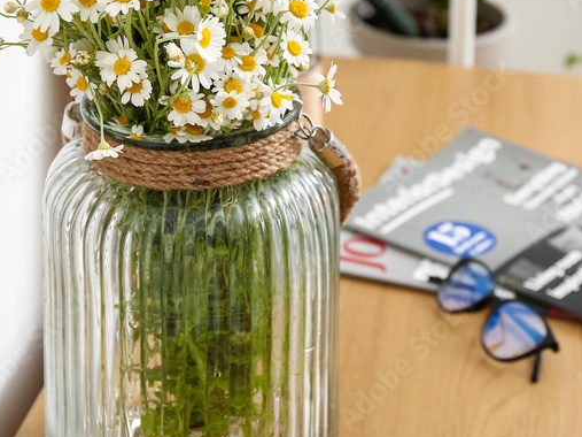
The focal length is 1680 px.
Find the distance between the white plant pot at <426, 45> and the magazine at <560, 235>. Report lengths in centimeters. 62
What is the true length of the rope twine around jar neck at <222, 159>, not its size in pixels? Report lengths in centimeters. 17
Given the eyeglasses at <503, 320> and the glass jar vase at <187, 317>, return the one farther from the camera. eyeglasses
